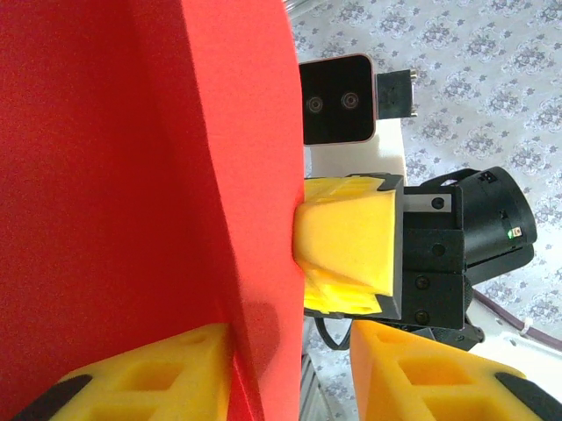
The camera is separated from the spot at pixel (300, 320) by one hundred three millimetres.
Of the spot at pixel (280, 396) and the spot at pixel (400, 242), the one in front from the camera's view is the spot at pixel (280, 396).
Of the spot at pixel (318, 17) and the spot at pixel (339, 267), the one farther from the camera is the spot at pixel (318, 17).
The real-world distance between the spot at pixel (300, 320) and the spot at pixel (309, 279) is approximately thirteen millimetres.
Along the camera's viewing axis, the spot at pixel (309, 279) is one hundred seven millimetres out.
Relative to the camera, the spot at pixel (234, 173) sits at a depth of seventy-one millimetres.
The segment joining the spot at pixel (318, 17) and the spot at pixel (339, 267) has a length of seven hundred forty-three millimetres.
